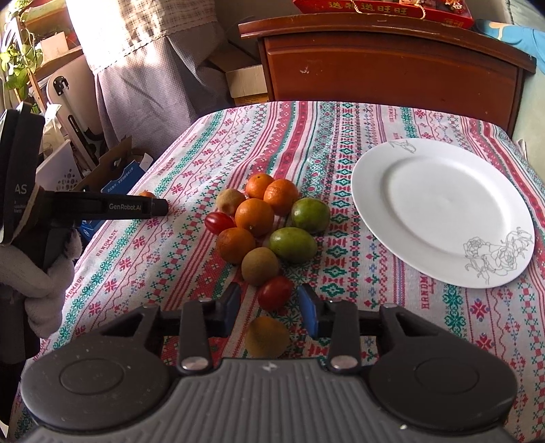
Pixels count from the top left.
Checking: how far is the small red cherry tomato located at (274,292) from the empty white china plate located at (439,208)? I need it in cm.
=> About 17.0 centimetres apart.
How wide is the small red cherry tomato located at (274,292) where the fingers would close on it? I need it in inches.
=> Around 1.1 inches across.
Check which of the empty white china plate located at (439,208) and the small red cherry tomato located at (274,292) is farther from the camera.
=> The empty white china plate is the farther one.
